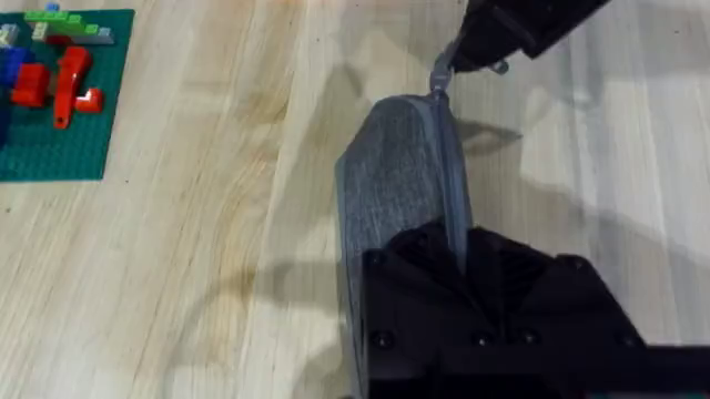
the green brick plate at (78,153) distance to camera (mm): 309
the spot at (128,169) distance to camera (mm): 307
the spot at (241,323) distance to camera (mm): 269
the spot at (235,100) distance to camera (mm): 324
